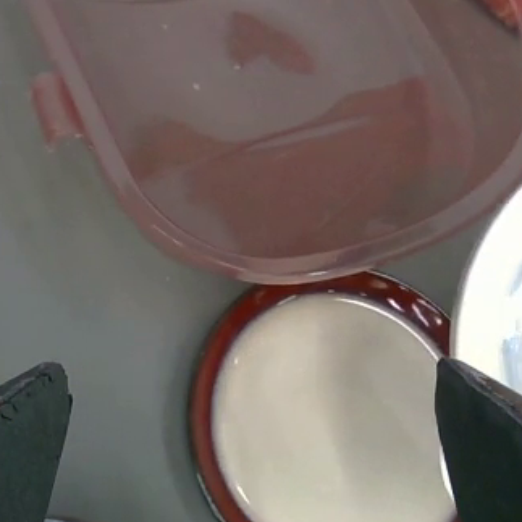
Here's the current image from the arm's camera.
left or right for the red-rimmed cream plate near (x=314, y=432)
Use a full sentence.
Compared with the jaws, the red-rimmed cream plate is off to the right.

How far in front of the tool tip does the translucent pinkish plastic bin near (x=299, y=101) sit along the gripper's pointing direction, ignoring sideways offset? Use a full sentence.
Measured along the approach axis, the fingertips are short of the translucent pinkish plastic bin by 0.345 m.

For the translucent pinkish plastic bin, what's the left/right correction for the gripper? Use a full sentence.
The left/right gap between the gripper fingers and the translucent pinkish plastic bin measures 0.037 m right.

